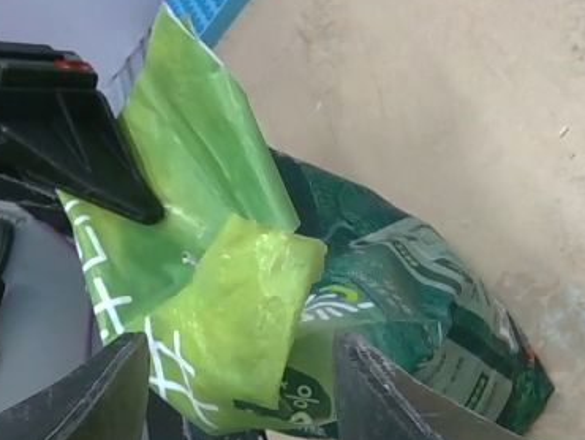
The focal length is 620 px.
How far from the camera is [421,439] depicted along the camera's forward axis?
81 mm

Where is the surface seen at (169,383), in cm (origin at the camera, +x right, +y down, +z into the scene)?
(-3.8, 5.1, 18.9)

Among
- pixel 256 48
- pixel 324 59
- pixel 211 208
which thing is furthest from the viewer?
pixel 256 48

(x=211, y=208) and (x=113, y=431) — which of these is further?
(x=211, y=208)

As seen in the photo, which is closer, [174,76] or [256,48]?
[174,76]

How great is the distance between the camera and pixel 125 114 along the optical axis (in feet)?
1.015

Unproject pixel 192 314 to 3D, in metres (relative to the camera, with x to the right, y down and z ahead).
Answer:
(-0.030, 0.028, 0.181)

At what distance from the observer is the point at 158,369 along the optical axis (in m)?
0.193

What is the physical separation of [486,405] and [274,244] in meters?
0.136

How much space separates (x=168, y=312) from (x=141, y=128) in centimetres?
13.9

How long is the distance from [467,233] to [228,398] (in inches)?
8.84

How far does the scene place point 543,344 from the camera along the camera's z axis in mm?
307

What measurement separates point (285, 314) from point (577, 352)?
18.9cm

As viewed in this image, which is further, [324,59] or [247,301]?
[324,59]

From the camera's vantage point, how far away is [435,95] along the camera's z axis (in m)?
0.414

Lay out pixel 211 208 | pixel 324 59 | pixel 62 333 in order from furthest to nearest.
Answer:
pixel 62 333, pixel 324 59, pixel 211 208

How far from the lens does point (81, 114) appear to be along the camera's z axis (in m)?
0.302

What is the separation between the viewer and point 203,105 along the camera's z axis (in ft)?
0.917

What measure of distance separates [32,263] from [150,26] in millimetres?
330

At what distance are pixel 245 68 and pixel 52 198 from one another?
1.118ft

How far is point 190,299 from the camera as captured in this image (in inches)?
7.21

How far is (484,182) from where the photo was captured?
1.194 feet

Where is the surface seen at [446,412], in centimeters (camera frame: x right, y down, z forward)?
(2.3, 2.9, 9.3)
